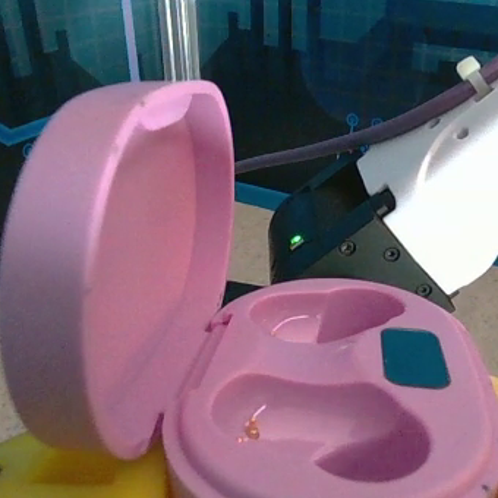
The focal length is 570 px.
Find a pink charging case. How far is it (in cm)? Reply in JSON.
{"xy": [325, 418], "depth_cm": 6.7}
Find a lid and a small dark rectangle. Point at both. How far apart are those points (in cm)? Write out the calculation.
Lid: at (114, 252), depth ≈ 7.0 cm
Small dark rectangle: at (413, 359), depth ≈ 7.2 cm
Offset across the image ≈ 4.0 cm
Depth offset = 7.2 - 7.0 = 0.2 cm
Straight-line distance = √(offset across the image² + depth offset²) = √(4.0² + 0.2²) = 4.0 cm
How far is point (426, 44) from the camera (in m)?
0.697
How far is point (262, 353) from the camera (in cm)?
7.3
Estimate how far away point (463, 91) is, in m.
0.220
